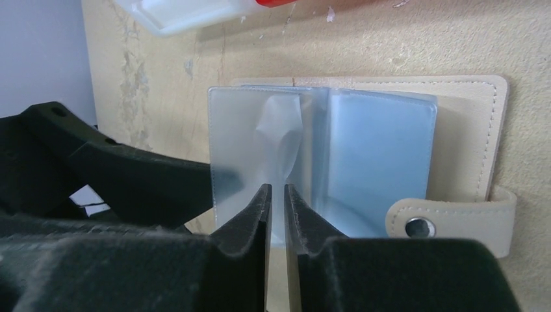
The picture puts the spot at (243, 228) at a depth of 3 inches.
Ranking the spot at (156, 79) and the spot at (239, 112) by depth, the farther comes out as the spot at (156, 79).
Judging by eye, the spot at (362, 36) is 5 inches from the camera.
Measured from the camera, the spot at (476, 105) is 4 inches away.
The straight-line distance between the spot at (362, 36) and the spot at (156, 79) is 10 inches.
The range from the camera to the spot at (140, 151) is 6 inches.
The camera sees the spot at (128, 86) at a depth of 14 inches.
